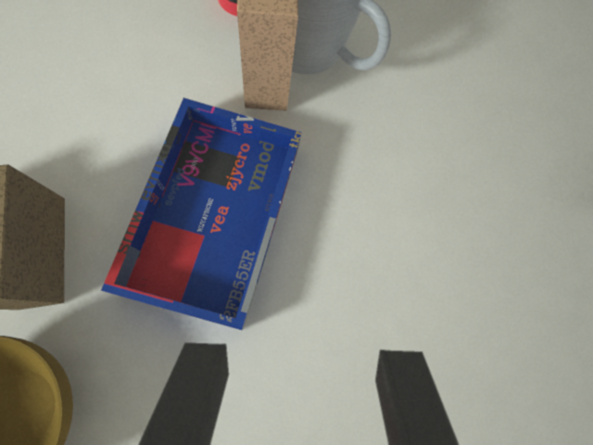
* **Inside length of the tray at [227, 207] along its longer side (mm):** 152
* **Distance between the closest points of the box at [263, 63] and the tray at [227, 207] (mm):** 24
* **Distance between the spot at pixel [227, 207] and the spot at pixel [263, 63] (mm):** 117
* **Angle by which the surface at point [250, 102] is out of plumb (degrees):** 0
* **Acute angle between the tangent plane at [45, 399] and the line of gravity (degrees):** 90
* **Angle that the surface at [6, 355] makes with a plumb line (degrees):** 46
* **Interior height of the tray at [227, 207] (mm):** 23
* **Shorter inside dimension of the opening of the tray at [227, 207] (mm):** 90
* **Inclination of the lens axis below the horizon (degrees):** 74
